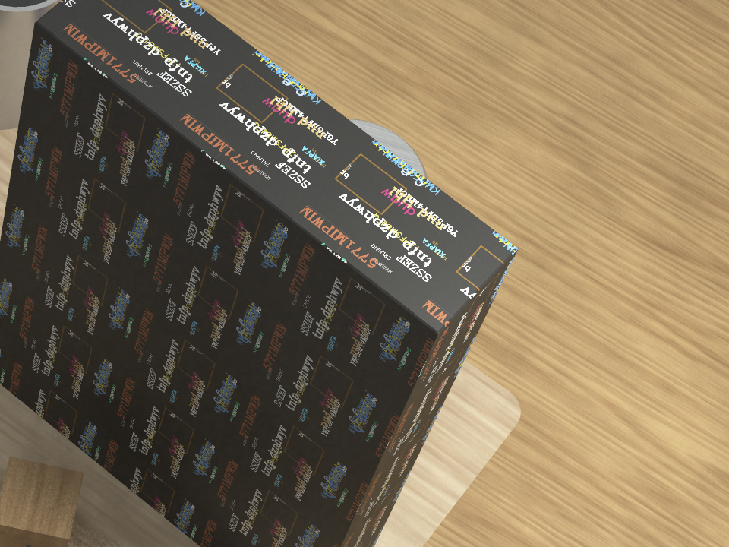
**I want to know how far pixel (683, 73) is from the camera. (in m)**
around 1.5 m

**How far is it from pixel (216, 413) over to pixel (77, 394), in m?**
around 0.1 m

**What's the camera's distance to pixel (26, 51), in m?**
around 1.3 m

